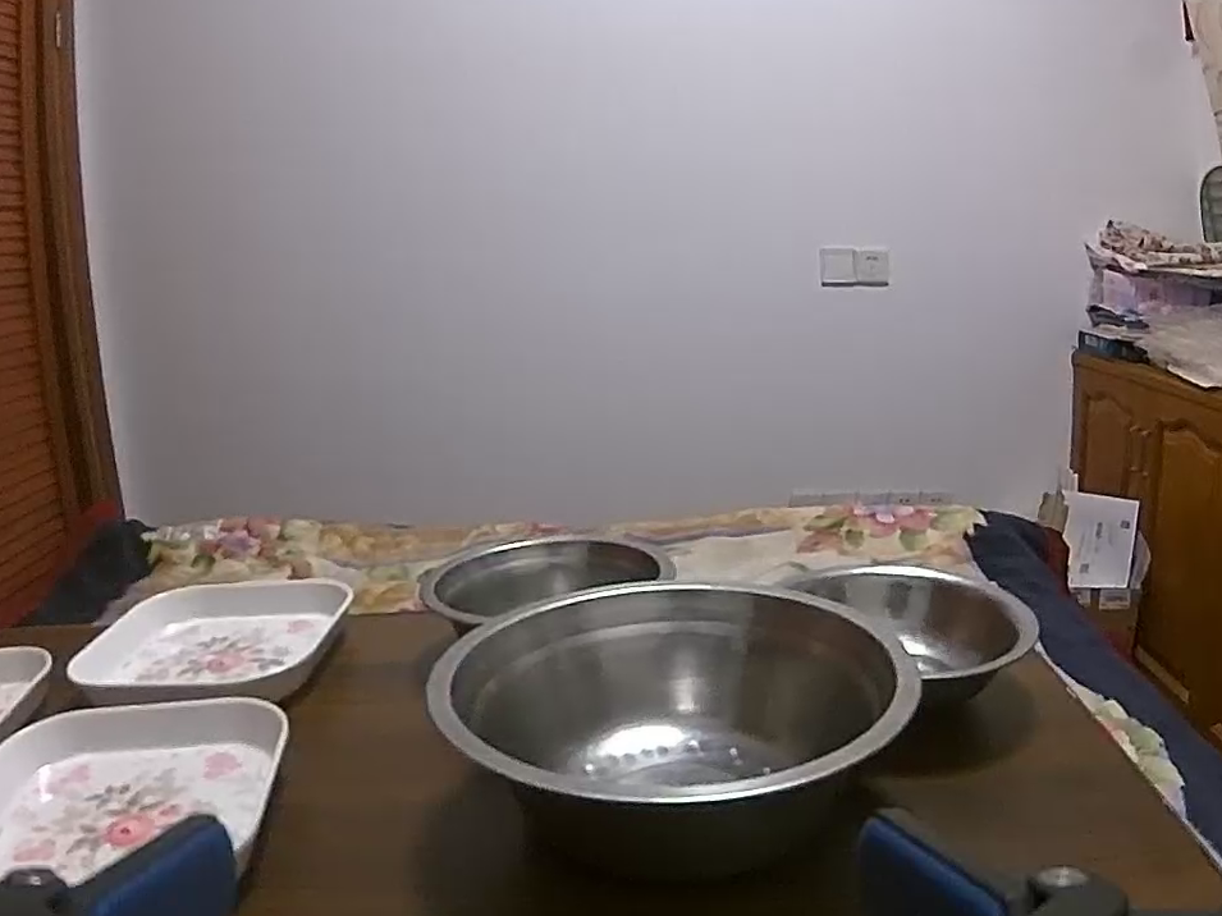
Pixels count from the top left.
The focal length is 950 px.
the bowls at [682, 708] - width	14.0 centimetres
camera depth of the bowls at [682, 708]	38.5 centimetres
